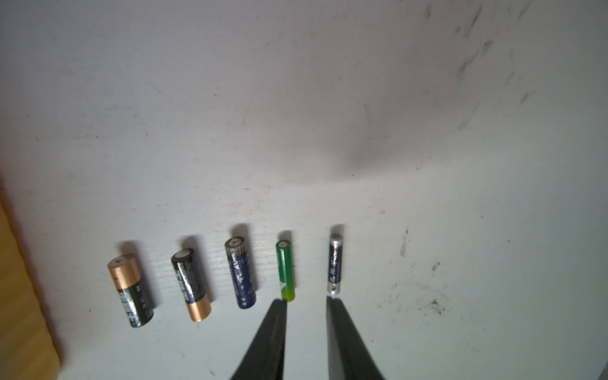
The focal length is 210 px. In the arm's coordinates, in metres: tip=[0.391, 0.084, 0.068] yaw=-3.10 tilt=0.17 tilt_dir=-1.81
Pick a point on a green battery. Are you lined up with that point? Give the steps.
Green battery: at (283, 246)
Going straight down, the gripper lands at: (300, 241)
Error right in the image ≈ -0.012 m
Error up in the image ≈ 0.000 m
Image right, in the arm's axes = (cos(yaw), sin(yaw)) = (cos(-3.10), sin(-3.10)) = (-0.999, -0.042)
Image up, in the arm's axes = (-sin(yaw), cos(yaw)) = (0.042, -0.999)
Move = error right × image right + error up × image up = -0.012 × (-0.999, -0.042) + 0.000 × (0.042, -0.999) = (0.012, 0.001) m
Goal = tip + move = (0.391, 0.084) + (0.012, 0.001) = (0.403, 0.085) m
Distance to move = √(0.012² + 0.001²) = 0.012 m
Lined up (within 0.02 m)? 0.012 < 0.02, so yes
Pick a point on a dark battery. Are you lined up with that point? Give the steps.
Dark battery: at (235, 244)
Going straight down, the gripper lands at: (300, 241)
Error right in the image ≈ -0.043 m
Error up in the image ≈ 0.004 m
Image right, in the arm's axes = (cos(yaw), sin(yaw)) = (cos(-3.10), sin(-3.10)) = (-0.999, -0.042)
Image up, in the arm's axes = (-sin(yaw), cos(yaw)) = (0.042, -0.999)
Move = error right × image right + error up × image up = -0.043 × (-0.999, -0.042) + 0.004 × (0.042, -0.999) = (0.043, -0.002) m
Goal = tip + move = (0.391, 0.084) + (0.043, -0.002) = (0.434, 0.082) m
Distance to move = √(0.043² + (-0.002)²) = 0.043 m
Lined up (within 0.02 m)? 0.043 ≥ 0.02, so no
